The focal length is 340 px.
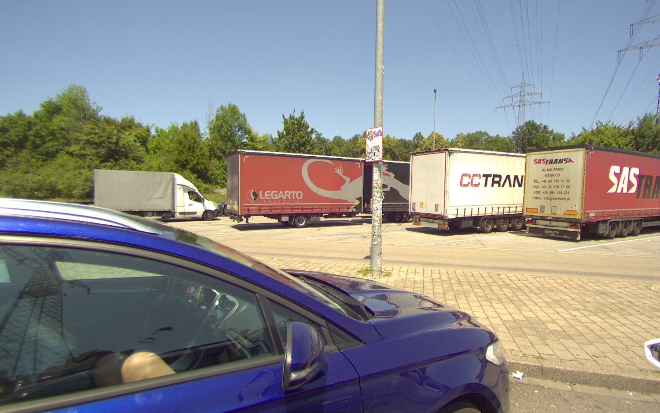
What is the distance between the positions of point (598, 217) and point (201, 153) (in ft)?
115

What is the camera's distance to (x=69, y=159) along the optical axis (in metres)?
35.7

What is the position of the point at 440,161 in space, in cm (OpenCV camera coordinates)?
(510, -214, 1602)

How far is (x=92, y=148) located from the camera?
35388 millimetres

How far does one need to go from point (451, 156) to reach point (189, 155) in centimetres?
2922

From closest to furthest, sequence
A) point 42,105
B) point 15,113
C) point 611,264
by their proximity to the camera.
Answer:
1. point 611,264
2. point 15,113
3. point 42,105

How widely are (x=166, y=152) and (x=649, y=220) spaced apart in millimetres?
42649

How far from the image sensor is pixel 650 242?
14.0 metres

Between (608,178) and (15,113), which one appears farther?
(15,113)

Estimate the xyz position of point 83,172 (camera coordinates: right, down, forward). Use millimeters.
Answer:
(-21240, -3016, 28867)

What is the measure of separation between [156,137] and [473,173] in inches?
1594

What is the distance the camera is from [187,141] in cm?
3709

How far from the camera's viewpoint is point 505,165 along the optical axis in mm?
18057

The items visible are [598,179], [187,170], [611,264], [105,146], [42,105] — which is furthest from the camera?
[42,105]

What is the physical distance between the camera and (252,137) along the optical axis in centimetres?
4241

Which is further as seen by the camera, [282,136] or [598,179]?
[282,136]

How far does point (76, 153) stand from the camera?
42.9 m

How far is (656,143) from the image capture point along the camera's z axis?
115 ft

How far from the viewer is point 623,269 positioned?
321 inches

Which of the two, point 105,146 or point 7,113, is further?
point 7,113

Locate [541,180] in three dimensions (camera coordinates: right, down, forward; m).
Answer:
(9.65, -1.28, 15.62)

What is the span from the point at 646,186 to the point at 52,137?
57524mm

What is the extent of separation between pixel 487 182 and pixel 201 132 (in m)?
38.9
